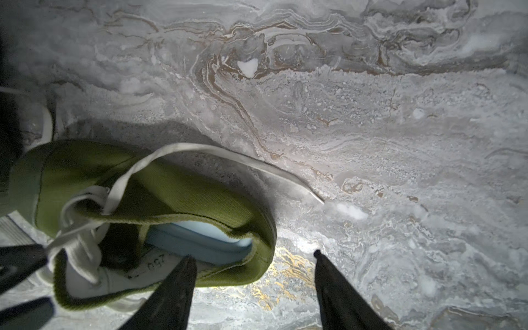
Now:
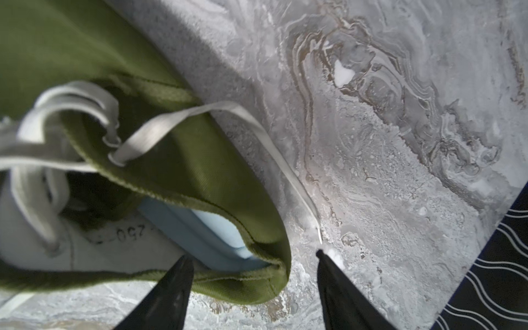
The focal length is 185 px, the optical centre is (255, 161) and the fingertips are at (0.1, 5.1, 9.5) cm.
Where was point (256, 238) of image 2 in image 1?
[232, 225]
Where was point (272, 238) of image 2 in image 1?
[245, 219]
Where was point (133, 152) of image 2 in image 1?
[113, 203]
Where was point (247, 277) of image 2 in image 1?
[247, 260]
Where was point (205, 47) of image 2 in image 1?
[153, 122]
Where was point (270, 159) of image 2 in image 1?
[234, 162]
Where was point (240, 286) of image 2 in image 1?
[244, 269]
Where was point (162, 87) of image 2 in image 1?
[124, 163]
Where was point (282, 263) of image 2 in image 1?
[254, 234]
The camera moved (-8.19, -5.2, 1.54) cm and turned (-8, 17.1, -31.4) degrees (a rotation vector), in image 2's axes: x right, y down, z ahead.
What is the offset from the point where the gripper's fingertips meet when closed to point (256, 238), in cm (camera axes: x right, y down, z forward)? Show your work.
Same point in image 1: (232, 225)
Lens distortion: small
Without the rotation = (232, 225) rotated by (8, -17.1, 31.4) degrees = (150, 165)
Parallax in x = 150 - 256 = -106 px
Pixels from centre = 150 - 255 = -105 px
Depth = (focal length × move right - pixels from centre × move ahead) / parallax = (185 × (-8.19) - (-105) × 1.54) / (-106) = (-1515.15 - (-161.7)) / (-106) = -1353.45 / (-106) = 12.8 cm
Right of the camera ≈ 0.1 cm
Down from the camera ≈ 4.9 cm
Offset = (right, down, depth) - fingertips = (0.1, 4.9, 12.8) - (0.1, 5.1, 9.5) = (0.0, -0.2, 3.3) cm
If I closed now, would that point be between the fingertips? no
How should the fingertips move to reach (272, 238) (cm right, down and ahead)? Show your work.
Same point in image 1: (245, 219)
Lens distortion: small
Without the rotation = (245, 219) rotated by (8, -17.1, 31.4) degrees = (167, 167)
Parallax in x = 167 - 272 = -105 px
Pixels from centre = 167 - 255 = -88 px
Depth = (focal length × move right - pixels from centre × move ahead) / parallax = (185 × (-8.19) - (-88) × 1.54) / (-105) = (-1515.15 - (-135.52)) / (-105) = -1379.63 / (-105) = 13.1 cm
Right of the camera ≈ 1.2 cm
Down from the camera ≈ 5.1 cm
Offset = (right, down, depth) - fingertips = (1.2, 5.1, 13.1) - (0.1, 5.1, 9.5) = (1.1, 0.0, 3.6) cm
If I closed now, would that point be between the fingertips? no
